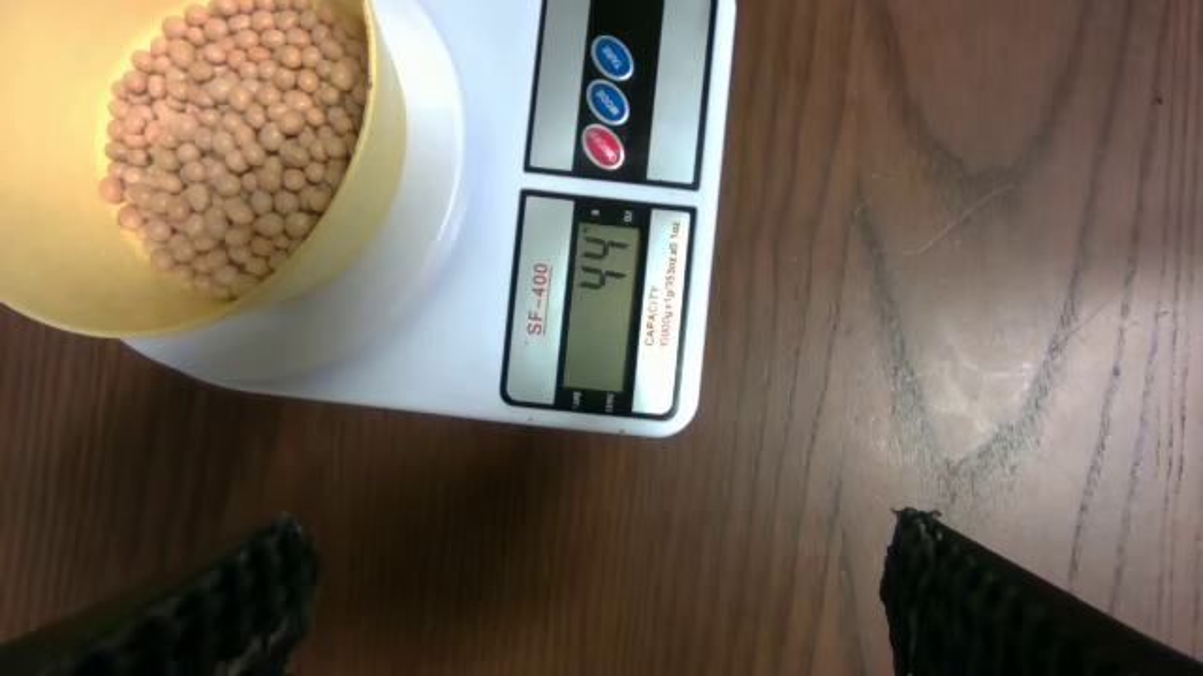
Query: Determine the physical width of the display at x=608, y=243. Answer in centimeters.
Result: 1.9 centimetres
Query: The display at x=608, y=243: how long, in centimeters?
Result: 5.2 centimetres
Query: Tell me how far into the scene the pale yellow bowl at x=81, y=282 sits, measured from the camera. Answer in centimeters.
Result: 15.6 centimetres
Query: From the camera, how far is the scale at x=512, y=312, in centimeters?
Result: 19.5 centimetres
